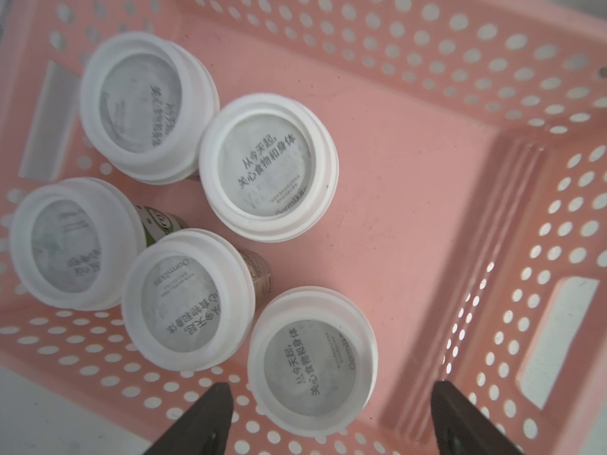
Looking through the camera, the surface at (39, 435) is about 24.3 cm away.
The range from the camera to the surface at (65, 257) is 15.3 cm.
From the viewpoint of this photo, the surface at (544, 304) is 14.3 cm away.
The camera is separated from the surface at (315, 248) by 20.5 cm.
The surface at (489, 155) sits 18.6 cm from the camera.
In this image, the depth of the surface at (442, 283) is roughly 19.0 cm.
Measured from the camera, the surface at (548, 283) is 14.6 cm away.
